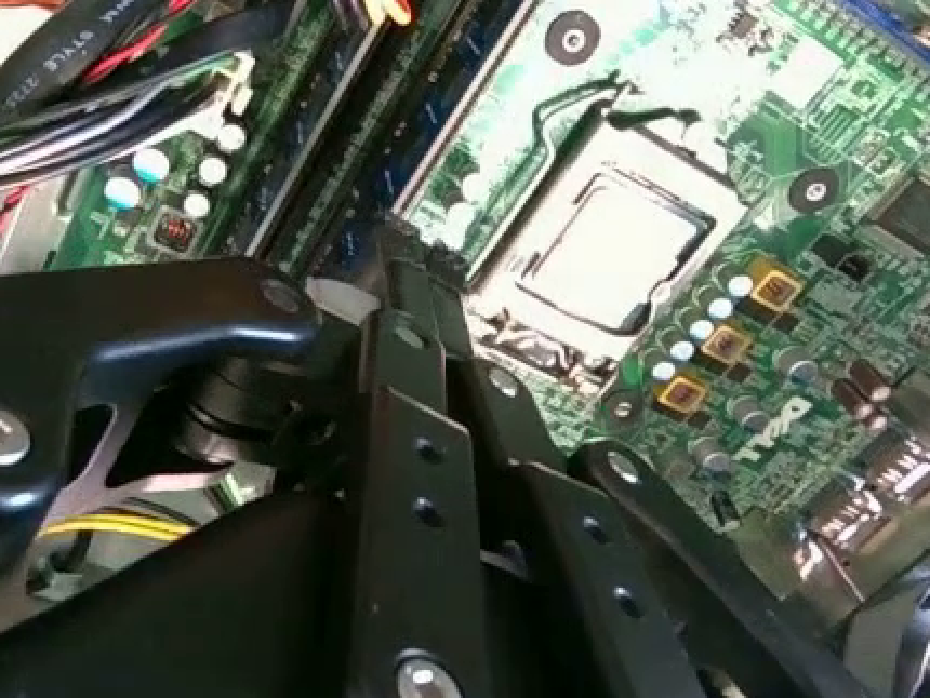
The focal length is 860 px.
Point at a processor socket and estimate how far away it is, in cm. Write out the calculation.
Pixel: (623, 223)
Endpoints: (533, 331), (682, 152)
Size in pixels = sqrt((682 - 533)**2 + (331 - 152)**2) = 233 px
Real size ~ 5.5 cm
Distance = focal length * real size / size in pixels = 860 * 5.5 / 233 = 20.3 cm
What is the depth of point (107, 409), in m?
0.10
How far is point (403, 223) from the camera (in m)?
0.17
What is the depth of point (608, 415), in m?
0.24
